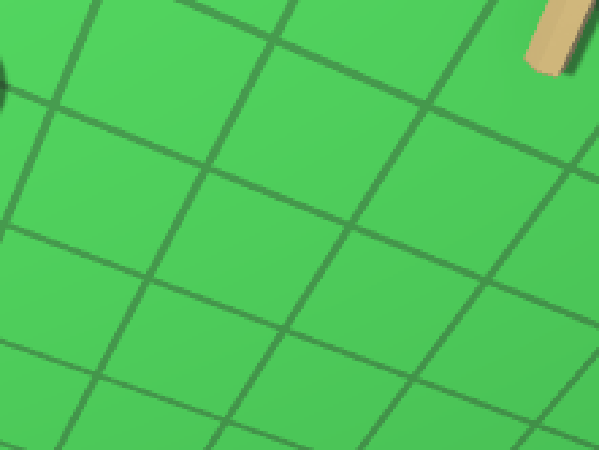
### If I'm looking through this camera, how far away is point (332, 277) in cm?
31.3

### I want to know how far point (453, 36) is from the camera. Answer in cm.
27.2

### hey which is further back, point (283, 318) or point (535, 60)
point (283, 318)

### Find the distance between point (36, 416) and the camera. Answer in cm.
34.6

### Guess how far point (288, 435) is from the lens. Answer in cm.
34.8

